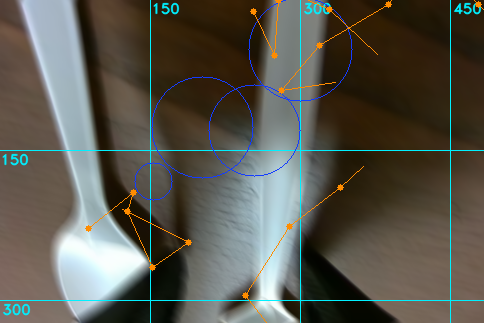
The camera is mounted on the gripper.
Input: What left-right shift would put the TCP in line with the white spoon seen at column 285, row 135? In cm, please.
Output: right: 1.2 cm
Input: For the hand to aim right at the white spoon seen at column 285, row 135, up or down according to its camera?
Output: up
